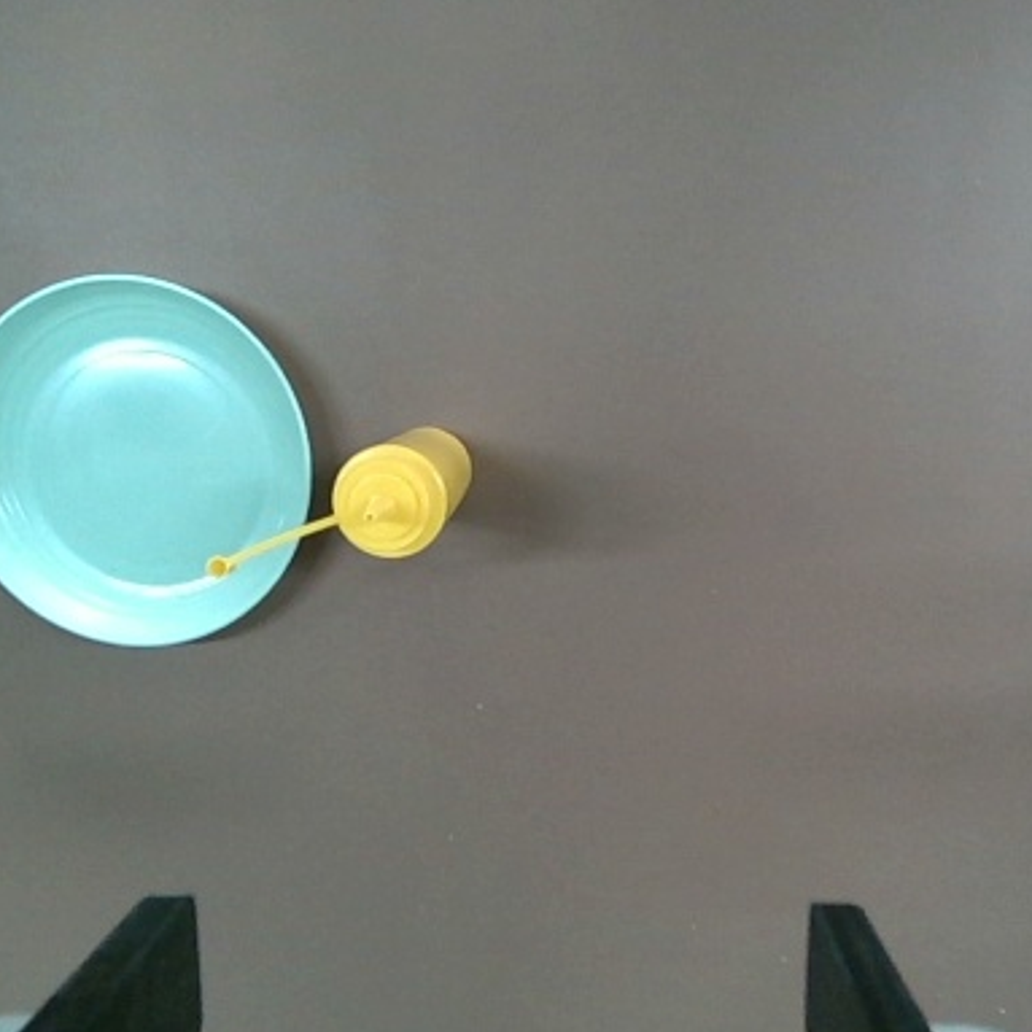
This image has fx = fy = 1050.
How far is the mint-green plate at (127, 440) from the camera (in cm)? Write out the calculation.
True size ≈ 19.9 cm
Edges: (129, 276), (129, 645)
Size in pixels = 645 − 276 = 369 px
Depth = focal length × true size ÷ size in pixels = 1050 × 19.9 ÷ 369 = 56.6 cm
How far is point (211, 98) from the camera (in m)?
0.54
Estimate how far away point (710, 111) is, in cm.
53.8
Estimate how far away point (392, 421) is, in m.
0.57
